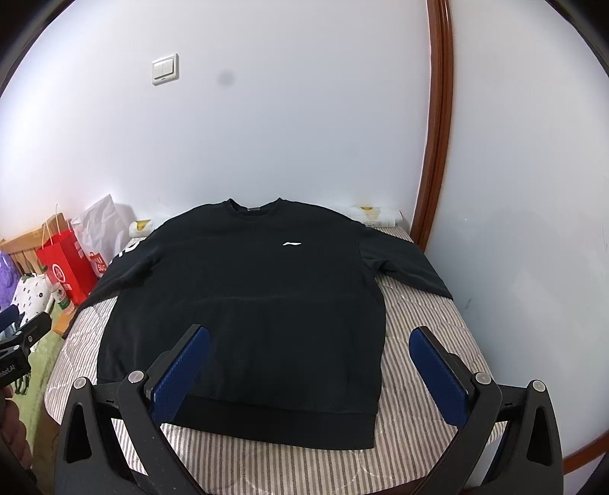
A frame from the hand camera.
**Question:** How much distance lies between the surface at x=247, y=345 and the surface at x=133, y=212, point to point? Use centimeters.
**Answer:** 64.2

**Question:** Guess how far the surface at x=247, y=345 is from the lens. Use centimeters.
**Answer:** 34.0

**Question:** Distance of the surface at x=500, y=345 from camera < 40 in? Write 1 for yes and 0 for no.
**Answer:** 1

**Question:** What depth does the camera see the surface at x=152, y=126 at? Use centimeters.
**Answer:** 48.2

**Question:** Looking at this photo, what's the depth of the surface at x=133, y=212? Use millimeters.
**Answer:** 623

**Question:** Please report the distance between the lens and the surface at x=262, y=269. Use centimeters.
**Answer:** 49.4

